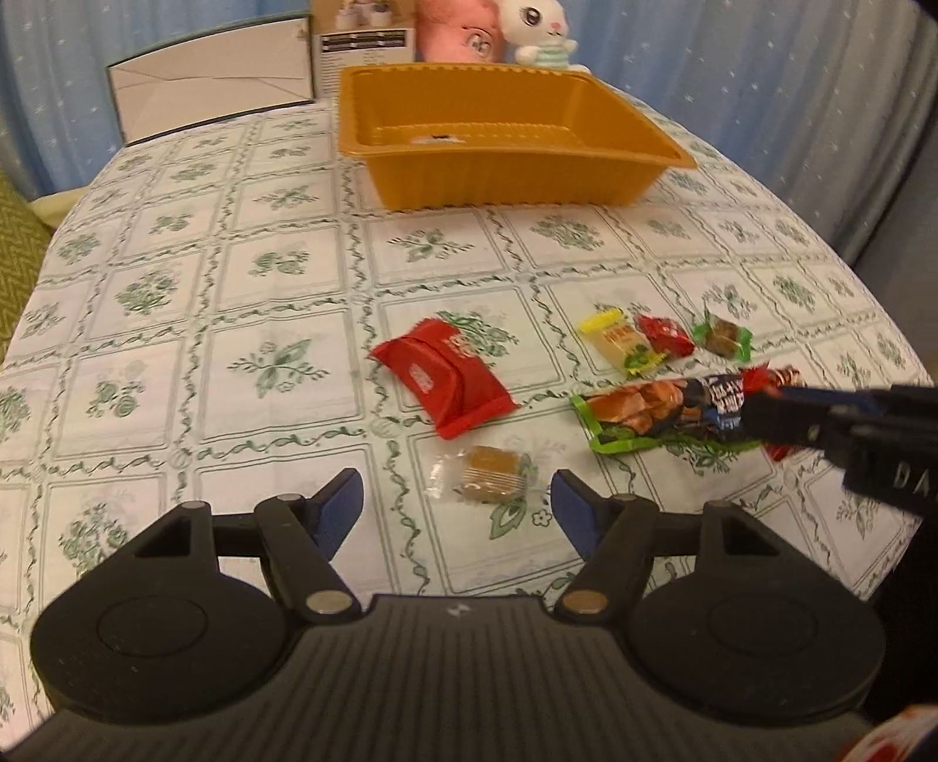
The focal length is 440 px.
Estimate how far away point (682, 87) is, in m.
0.70
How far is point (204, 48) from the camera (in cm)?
34.5
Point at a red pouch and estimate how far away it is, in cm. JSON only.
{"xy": [449, 381], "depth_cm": 18.1}
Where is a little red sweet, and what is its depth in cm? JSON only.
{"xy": [663, 337], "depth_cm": 21.8}
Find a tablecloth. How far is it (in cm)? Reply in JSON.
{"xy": [176, 329], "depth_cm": 21.7}
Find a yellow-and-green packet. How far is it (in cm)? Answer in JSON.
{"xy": [622, 346], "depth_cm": 21.6}
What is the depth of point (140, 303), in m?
0.23
